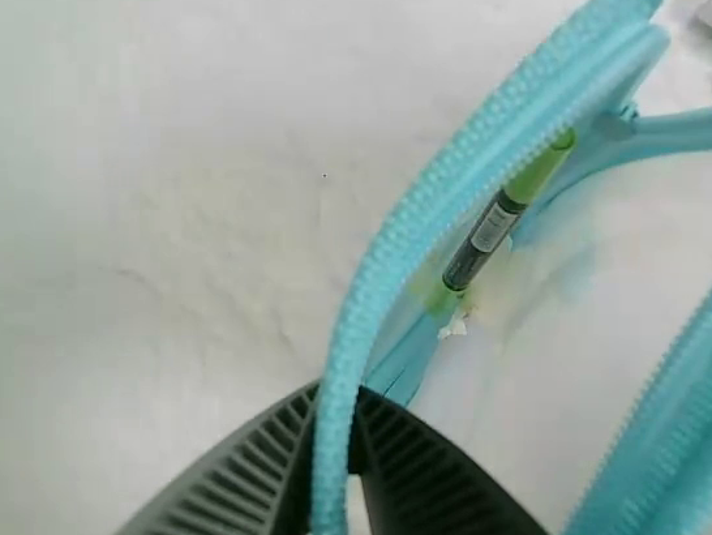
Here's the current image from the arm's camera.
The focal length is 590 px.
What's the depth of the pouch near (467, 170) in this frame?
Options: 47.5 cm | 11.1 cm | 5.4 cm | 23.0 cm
11.1 cm
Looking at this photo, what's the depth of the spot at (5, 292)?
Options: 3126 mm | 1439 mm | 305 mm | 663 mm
305 mm
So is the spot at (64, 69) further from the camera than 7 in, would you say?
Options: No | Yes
Yes
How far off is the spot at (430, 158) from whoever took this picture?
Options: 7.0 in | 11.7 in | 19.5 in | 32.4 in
11.7 in
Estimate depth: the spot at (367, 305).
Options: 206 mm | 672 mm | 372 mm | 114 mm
114 mm
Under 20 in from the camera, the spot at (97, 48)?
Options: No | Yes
Yes
